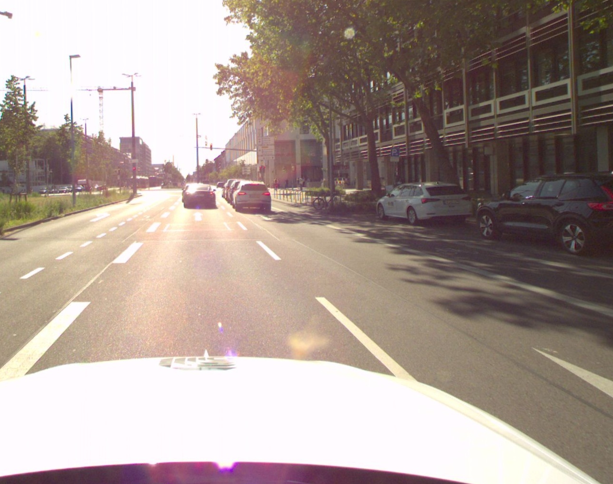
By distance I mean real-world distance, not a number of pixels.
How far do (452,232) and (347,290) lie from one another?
29.3 feet

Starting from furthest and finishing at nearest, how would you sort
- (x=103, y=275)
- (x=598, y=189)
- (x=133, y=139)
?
(x=133, y=139), (x=598, y=189), (x=103, y=275)

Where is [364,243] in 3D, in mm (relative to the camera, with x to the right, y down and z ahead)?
(1242, 3, 12097)

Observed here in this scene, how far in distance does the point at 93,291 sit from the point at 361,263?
487cm

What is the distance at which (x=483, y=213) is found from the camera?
44.8ft

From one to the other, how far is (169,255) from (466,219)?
1156 cm

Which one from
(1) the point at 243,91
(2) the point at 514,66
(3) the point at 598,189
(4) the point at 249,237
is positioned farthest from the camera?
(1) the point at 243,91

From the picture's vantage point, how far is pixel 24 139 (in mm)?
17417

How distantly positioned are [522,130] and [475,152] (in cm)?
943

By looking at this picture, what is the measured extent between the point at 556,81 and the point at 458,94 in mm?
13055

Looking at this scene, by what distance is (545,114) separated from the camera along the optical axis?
24.7m

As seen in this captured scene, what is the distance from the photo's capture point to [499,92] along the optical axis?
26.7 m

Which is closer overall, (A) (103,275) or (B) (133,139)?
(A) (103,275)

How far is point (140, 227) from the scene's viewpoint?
601 inches

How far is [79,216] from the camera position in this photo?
19.4m

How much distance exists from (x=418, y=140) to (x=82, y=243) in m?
28.7

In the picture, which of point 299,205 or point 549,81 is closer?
point 549,81

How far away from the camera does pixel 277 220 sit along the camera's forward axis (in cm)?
1889

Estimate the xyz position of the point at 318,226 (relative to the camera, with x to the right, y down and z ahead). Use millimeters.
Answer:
(215, -541, 16656)

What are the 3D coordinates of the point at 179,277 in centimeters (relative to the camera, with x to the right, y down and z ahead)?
(-209, 58, 737)

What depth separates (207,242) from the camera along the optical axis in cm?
1180

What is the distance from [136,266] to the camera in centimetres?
816

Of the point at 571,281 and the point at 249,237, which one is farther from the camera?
the point at 249,237
